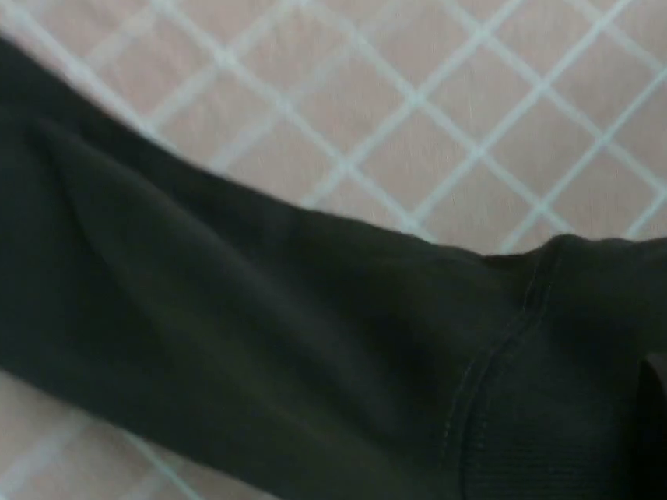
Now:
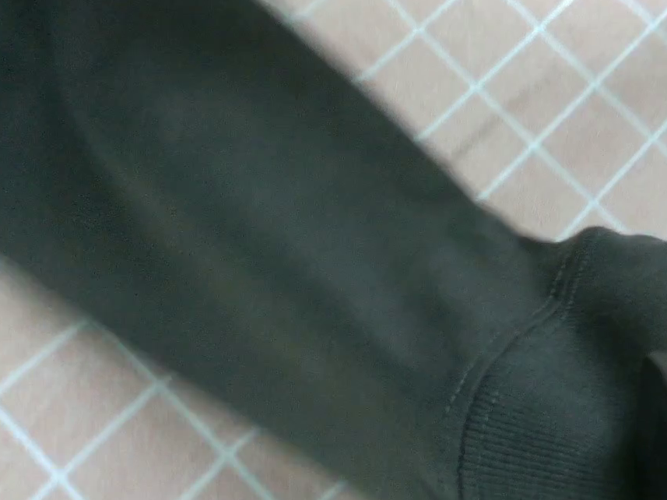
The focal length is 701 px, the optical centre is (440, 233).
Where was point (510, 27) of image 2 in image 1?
[511, 87]
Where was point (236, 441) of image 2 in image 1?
out of view
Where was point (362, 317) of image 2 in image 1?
[368, 418]
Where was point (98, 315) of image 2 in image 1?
[110, 418]
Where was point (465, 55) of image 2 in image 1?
[466, 120]
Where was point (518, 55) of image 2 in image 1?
[522, 116]
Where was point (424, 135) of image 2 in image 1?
[428, 208]
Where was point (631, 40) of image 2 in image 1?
[640, 90]
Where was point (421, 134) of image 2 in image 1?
[424, 207]
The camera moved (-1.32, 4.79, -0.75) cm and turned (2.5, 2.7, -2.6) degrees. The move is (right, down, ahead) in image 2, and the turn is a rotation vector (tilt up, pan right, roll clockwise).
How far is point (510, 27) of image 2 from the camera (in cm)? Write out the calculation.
In image 1: (511, 87)
Lens distortion: small
Without the rotation = (511, 87) rotated by (-2.5, -2.7, 2.6) degrees = (483, 122)
Parallax in y = 122 - 27 = 95 px
Pixels from centre = 122 - 233 = -111 px
Depth = (focal length × move down - pixels from centre × move ahead) / parallax = (701 × 4.79 - (-111) × (-0.75)) / 95 = (3357.79 - 83.25) / 95 = 3274.54 / 95 = 34.5 cm
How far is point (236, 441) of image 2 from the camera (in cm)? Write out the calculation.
In image 1: out of view, so can't triangulate
Depth ≈ 28.3 cm
